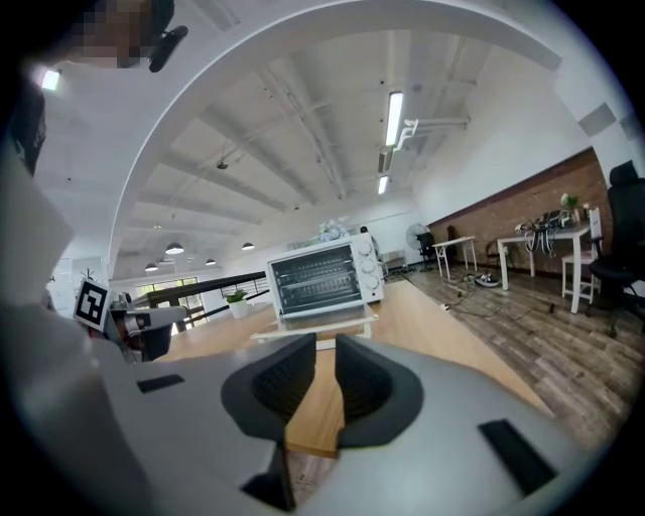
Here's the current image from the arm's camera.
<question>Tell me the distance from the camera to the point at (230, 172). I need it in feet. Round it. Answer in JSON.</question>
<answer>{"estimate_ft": 11}</answer>
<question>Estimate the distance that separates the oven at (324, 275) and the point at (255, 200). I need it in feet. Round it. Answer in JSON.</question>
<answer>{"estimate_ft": 17}</answer>
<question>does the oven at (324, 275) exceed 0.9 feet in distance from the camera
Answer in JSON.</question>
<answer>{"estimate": true}</answer>
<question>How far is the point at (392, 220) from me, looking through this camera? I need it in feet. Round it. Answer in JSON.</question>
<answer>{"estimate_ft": 18}</answer>
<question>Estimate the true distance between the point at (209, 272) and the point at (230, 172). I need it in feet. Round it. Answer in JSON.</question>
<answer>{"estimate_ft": 17}</answer>
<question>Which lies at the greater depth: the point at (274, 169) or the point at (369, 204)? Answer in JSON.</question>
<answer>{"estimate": "point at (369, 204)"}</answer>
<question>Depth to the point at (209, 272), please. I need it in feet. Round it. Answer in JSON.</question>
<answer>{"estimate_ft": 21}</answer>
